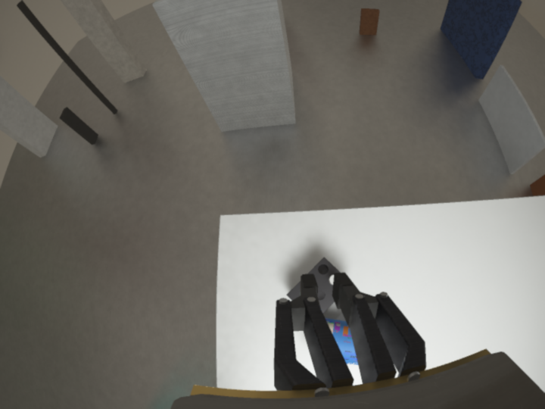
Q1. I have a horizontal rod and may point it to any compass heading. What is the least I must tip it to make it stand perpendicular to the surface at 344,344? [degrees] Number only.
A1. 87

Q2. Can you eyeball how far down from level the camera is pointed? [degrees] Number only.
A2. 68

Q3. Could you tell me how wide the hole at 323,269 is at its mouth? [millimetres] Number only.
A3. 17

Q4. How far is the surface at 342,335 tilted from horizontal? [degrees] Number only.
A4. 26

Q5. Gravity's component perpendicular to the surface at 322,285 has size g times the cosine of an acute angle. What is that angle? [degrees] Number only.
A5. 0

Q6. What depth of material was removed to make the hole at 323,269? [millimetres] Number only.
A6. 19

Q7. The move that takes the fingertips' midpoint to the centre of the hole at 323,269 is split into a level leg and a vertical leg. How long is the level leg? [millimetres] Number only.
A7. 34

